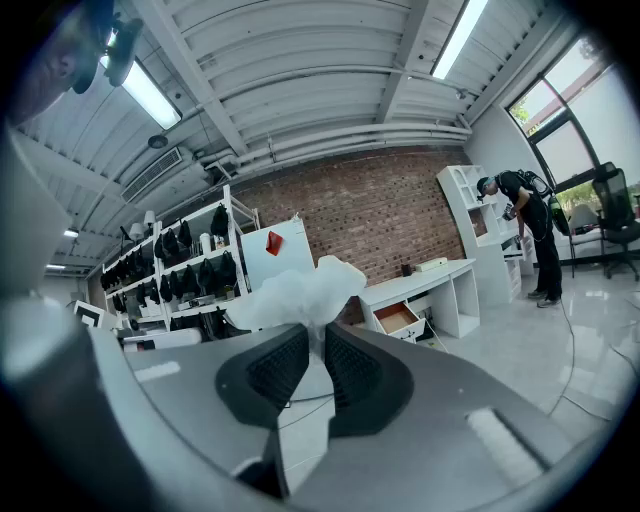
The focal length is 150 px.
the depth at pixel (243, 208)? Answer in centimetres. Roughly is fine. Pixel (243, 208) sits about 147 centimetres away.
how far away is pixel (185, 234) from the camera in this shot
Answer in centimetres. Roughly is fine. Somewhere near 109 centimetres.
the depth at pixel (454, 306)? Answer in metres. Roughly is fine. Pixel (454, 306) sits about 1.17 metres away.
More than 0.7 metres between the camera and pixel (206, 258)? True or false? true
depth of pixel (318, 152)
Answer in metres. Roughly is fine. About 1.75 metres.
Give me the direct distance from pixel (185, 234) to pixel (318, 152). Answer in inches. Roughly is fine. It's about 70 inches.
